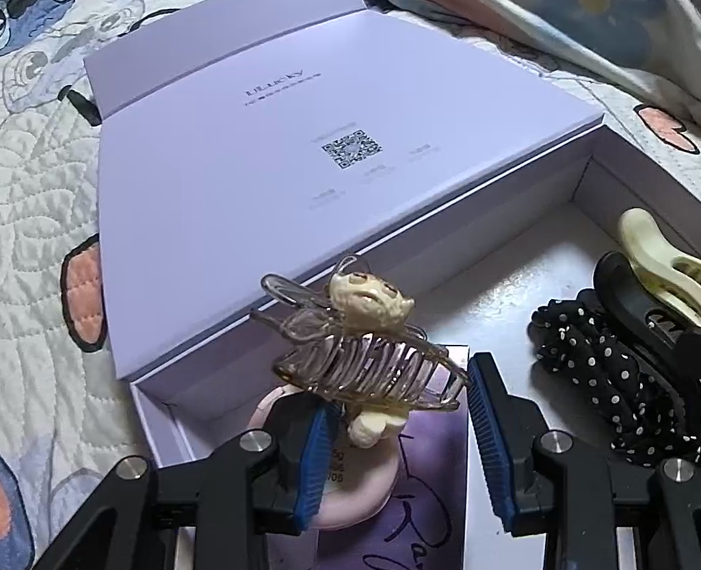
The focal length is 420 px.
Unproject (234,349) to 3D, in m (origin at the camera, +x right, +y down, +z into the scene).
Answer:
(-0.038, 0.021, 0.131)

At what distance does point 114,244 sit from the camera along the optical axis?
0.503 feet

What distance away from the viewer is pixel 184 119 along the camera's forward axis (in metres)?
0.208

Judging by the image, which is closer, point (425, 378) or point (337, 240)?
point (425, 378)

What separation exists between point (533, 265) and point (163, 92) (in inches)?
10.04

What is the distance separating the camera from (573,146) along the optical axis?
0.511 ft

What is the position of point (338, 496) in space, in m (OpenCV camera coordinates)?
(-0.005, 0.057, 0.104)

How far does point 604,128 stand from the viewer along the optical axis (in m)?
0.157

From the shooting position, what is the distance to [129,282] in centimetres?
13.8

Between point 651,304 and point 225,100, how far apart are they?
9.14 inches

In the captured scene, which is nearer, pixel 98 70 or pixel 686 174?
pixel 686 174

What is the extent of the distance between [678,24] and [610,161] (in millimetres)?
202

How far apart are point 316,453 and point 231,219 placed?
0.308ft

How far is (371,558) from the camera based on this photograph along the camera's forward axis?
0.119m

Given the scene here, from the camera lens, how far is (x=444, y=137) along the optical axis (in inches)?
6.18

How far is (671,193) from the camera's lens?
14.2cm

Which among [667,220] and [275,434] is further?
[667,220]

